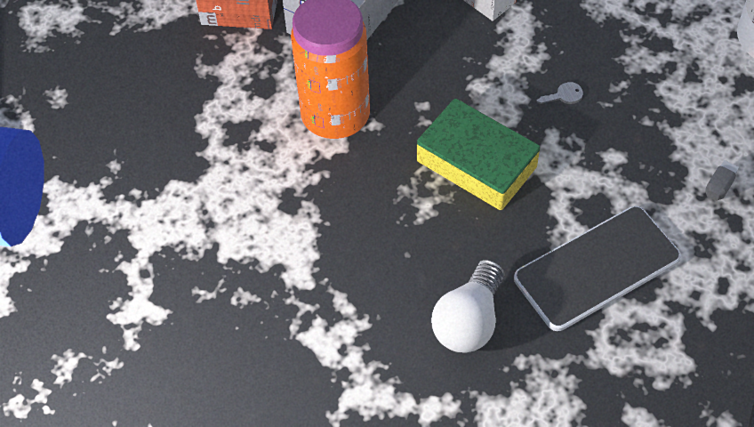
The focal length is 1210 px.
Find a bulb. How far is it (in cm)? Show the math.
Position in the image: (469, 310)
Edge pixels: (454, 289), (493, 328)
Span in pixels = sqrt((493 - 454)^2 + (328 - 289)^2) = 55 px
Real span ≈ 4.7 cm
Distance from the camera = focal length * real span / span in pixels = 1210 * 4.7 / 55 = 103.4 cm
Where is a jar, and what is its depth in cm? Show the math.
Position in the image: (331, 67)
Edge pixels: (295, 70), (367, 67)
Span in pixels = sqrt((367 - 295)^2 + (70 - 67)^2) = 72 px
Real span ≈ 6.7 cm
Distance from the camera = focal length * real span / span in pixels = 1210 * 6.7 / 72 = 112.6 cm
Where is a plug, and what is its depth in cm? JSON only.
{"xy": [721, 181], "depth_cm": 113.7}
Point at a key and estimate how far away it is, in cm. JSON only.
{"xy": [565, 94], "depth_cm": 121.4}
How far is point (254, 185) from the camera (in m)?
1.168
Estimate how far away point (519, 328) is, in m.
1.078
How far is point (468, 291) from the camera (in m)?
1.044
